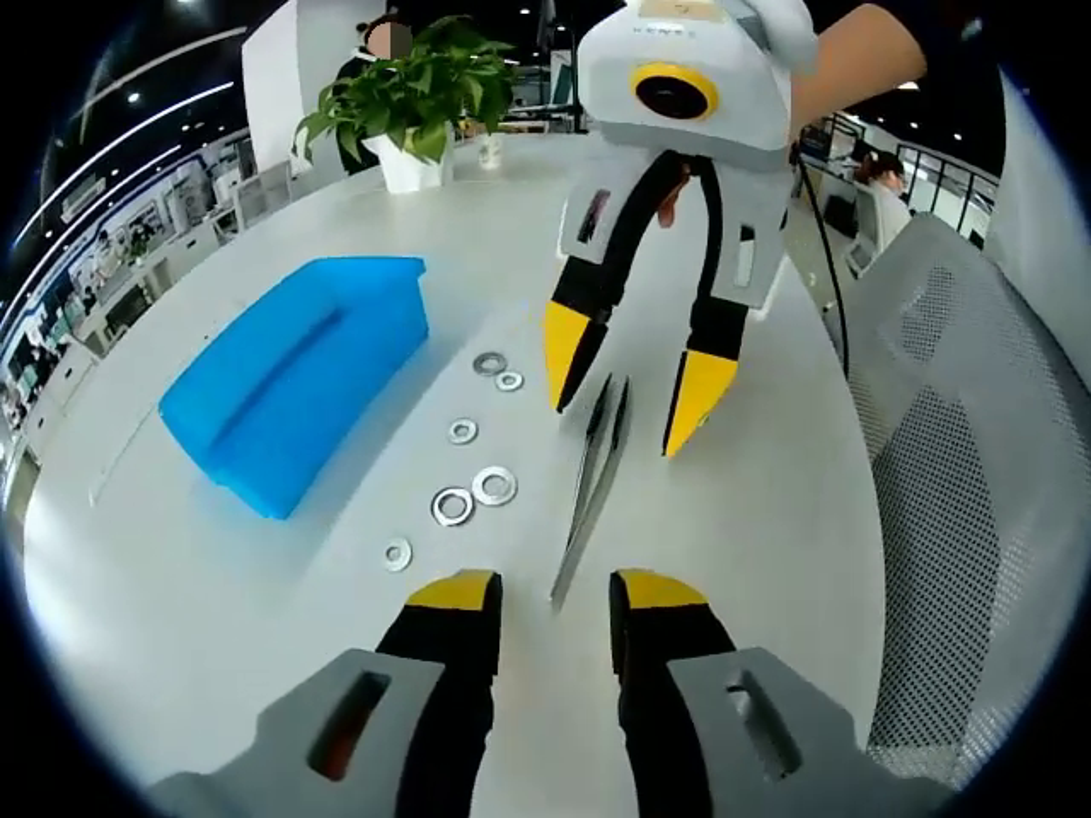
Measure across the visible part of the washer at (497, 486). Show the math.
Real size ≈ 2.0 cm
Opposite edges: (473, 486), (517, 486)
Size in pixels = 517 - 473 = 44 px
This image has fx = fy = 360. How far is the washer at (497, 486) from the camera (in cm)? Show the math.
Depth = focal length · real size / size in pixels = 360 · 2.0 / 44 = 16.4 cm
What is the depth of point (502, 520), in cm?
14.2
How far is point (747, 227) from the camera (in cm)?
11.2
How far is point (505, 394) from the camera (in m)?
0.190
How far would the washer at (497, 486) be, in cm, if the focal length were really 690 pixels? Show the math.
Depth = focal length · real size / size in pixels = 690 · 2.0 / 44 = 31.4 cm
